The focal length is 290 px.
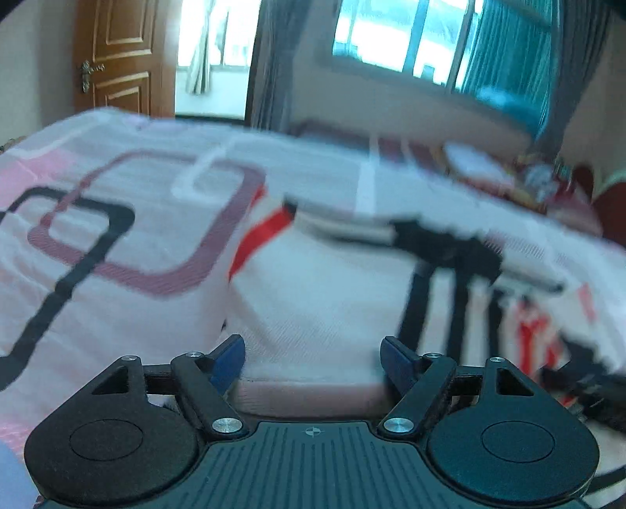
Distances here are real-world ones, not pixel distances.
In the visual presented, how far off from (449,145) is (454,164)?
270 millimetres

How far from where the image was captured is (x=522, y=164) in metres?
1.39

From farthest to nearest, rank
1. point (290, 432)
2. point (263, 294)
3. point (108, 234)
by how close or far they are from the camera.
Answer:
point (108, 234), point (263, 294), point (290, 432)

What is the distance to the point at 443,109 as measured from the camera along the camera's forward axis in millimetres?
1522

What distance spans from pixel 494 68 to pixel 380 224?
11.128 ft

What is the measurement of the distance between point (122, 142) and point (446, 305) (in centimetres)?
52.2

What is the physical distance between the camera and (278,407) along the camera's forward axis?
141 mm

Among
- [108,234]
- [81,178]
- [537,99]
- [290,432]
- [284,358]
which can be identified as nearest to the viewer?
[290,432]

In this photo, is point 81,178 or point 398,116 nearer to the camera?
point 81,178

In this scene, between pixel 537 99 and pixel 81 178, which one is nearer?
pixel 81 178

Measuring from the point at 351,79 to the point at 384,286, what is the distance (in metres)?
1.74

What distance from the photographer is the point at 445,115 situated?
153.8 centimetres

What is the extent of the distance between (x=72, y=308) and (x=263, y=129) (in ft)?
5.64

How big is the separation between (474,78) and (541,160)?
1717mm

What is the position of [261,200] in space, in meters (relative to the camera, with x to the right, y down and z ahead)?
(-0.046, -0.061, 0.251)

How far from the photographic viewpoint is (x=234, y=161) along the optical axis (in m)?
0.38

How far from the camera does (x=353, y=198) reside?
0.35 meters

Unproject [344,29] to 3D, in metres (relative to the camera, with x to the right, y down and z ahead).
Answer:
(0.198, -1.552, 1.413)

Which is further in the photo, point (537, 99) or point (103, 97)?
point (537, 99)

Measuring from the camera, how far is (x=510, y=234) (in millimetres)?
382

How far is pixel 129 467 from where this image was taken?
0.131 ft

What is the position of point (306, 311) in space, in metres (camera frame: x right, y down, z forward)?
(-0.005, 0.028, 0.192)

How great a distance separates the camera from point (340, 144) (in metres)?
1.42
